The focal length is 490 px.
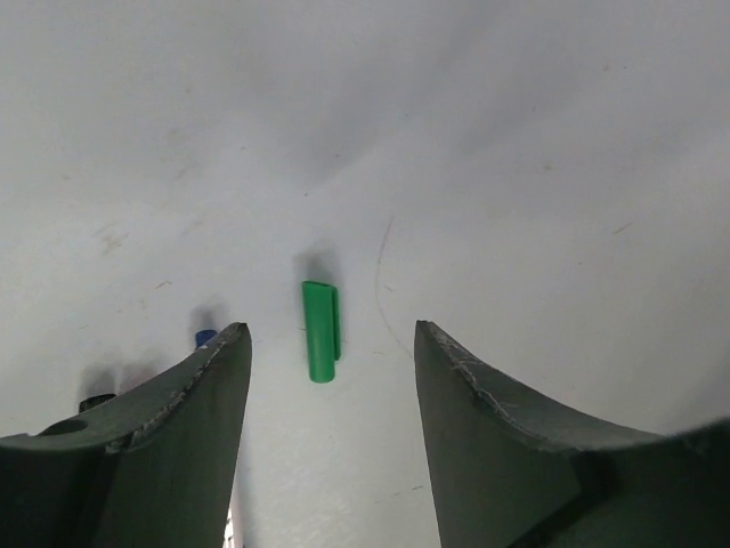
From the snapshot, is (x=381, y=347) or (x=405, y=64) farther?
(x=381, y=347)

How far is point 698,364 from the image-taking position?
0.255 m

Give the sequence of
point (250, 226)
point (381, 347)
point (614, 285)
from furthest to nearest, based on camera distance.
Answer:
point (614, 285) → point (381, 347) → point (250, 226)

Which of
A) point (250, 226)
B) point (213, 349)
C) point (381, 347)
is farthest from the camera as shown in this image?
point (381, 347)

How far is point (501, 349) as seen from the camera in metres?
0.225

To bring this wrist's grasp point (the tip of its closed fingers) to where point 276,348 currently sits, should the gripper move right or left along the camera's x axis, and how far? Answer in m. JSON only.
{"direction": "left", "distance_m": 0.026}

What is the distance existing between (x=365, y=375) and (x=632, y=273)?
132 millimetres

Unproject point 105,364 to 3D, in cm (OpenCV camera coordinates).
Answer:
(-10.0, 3.5, 18.3)

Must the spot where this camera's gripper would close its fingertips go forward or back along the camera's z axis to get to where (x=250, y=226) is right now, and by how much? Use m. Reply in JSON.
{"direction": "forward", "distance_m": 0.036}

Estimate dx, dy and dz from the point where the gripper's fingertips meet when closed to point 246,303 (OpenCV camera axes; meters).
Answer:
(-0.036, -0.008, 0.043)

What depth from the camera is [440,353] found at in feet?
0.379

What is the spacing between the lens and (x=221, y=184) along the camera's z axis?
17.9cm

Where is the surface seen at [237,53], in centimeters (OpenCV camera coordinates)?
(-4.5, -7.8, 17.0)

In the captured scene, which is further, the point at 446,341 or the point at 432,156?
the point at 432,156

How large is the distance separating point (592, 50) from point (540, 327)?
11.8 centimetres

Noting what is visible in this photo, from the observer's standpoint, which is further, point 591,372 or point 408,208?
point 591,372

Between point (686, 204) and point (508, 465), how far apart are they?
21.2 cm

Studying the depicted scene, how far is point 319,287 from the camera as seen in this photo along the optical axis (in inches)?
7.51

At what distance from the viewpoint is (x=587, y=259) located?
225mm

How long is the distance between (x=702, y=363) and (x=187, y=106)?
26.9 cm

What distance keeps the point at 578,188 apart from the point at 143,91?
178 mm

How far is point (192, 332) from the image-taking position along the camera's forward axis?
0.189 meters

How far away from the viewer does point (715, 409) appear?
265mm

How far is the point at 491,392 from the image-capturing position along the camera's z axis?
0.092 m

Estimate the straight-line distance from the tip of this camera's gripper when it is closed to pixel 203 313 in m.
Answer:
0.065

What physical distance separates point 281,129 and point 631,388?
20.7 cm

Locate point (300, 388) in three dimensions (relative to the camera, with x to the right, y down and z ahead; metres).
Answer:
(-0.027, 0.048, 0.205)
